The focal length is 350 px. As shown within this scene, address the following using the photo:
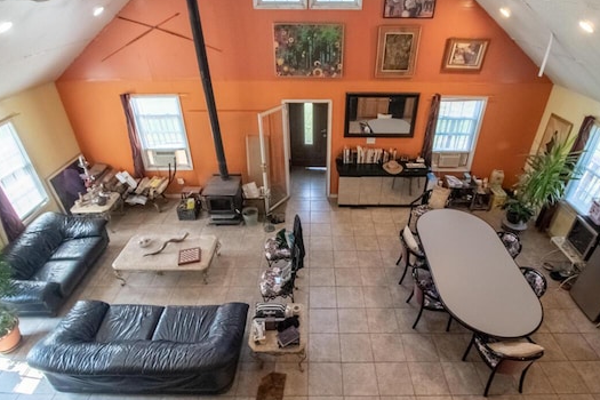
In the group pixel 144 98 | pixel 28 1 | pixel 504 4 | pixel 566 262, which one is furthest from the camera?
pixel 144 98

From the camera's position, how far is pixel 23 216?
18.8 feet

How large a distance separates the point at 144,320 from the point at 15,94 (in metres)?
4.17

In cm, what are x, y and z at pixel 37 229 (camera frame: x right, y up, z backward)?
(-387, -43, -537)

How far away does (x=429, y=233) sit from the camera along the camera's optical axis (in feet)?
14.9

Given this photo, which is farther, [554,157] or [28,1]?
[554,157]

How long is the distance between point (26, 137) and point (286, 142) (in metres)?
4.22

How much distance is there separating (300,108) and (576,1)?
537cm

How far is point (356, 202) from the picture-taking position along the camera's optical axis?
22.5 ft

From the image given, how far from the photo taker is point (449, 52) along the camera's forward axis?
570 cm

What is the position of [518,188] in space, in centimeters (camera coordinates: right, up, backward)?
(386, 21, -587)

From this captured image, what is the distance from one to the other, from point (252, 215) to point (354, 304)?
8.53 feet

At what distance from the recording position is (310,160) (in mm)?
8412

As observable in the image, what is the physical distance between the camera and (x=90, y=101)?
6.49 metres

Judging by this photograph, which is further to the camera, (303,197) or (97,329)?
(303,197)

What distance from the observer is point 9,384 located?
408 cm

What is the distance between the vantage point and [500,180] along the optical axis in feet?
22.0

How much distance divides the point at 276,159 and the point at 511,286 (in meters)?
4.66

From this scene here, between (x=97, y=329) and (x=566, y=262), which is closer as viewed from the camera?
(x=97, y=329)

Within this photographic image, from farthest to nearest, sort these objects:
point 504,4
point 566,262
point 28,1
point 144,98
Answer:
point 144,98
point 566,262
point 504,4
point 28,1

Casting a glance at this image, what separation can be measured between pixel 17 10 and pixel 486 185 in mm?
7503

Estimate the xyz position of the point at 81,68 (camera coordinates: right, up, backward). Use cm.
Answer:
(-372, 226, -617)

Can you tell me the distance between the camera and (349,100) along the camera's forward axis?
6.22m
